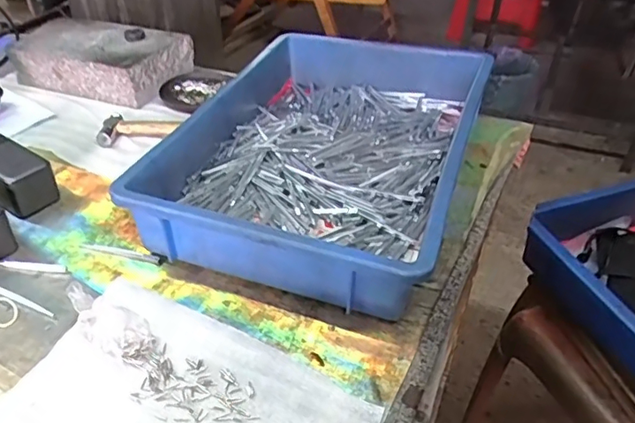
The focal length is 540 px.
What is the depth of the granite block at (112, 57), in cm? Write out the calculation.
Edges: (11, 46), (189, 71)
Actual size ~ 29.0 cm
Size in pixels = sqrt((189 - 11)**2 + (71 - 46)**2) = 180 px
Depth = focal length * actual size / size in pixels = 540 * 29.0 / 180 = 87.0 cm
